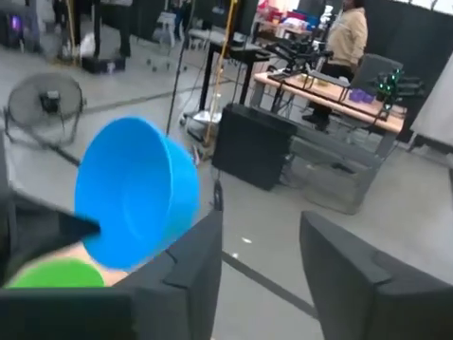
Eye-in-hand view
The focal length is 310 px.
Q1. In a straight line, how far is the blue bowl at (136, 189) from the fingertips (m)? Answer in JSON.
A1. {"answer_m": 0.199}

